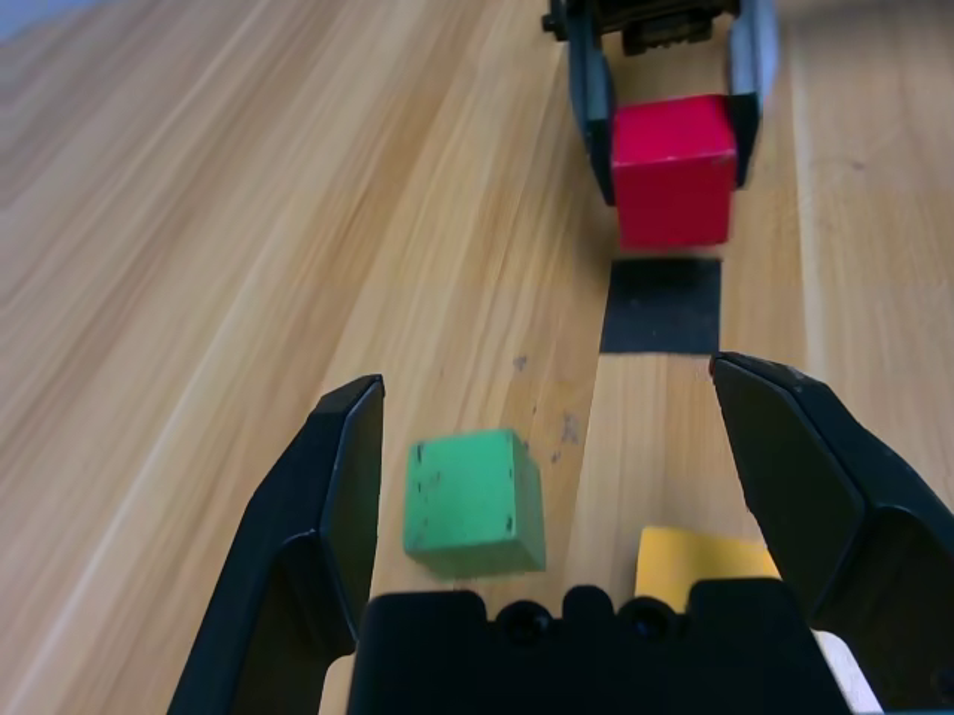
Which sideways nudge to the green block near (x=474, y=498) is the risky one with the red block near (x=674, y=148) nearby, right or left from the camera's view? right
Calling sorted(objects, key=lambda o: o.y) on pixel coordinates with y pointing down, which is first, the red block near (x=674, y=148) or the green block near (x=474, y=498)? the red block
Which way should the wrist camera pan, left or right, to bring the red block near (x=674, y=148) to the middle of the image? right
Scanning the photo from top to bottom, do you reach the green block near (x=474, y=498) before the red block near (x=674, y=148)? no
